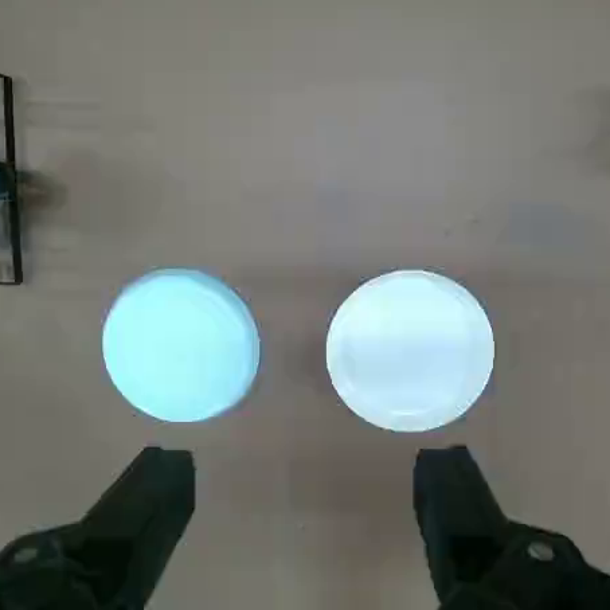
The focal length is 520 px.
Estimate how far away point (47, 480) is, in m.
0.637
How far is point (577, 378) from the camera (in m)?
0.591
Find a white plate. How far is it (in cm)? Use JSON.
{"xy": [410, 347], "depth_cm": 58.8}
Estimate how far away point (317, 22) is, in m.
0.536
